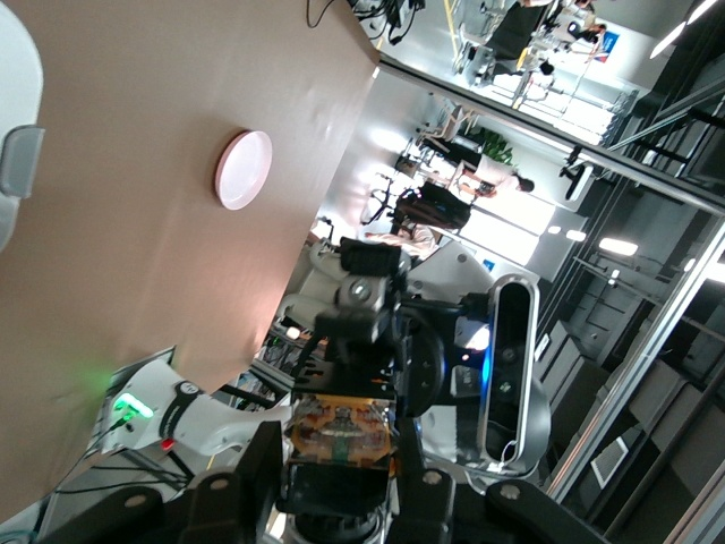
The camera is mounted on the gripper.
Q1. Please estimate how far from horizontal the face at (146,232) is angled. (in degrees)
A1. 0°

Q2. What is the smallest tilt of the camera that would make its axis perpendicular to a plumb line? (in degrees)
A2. 10°

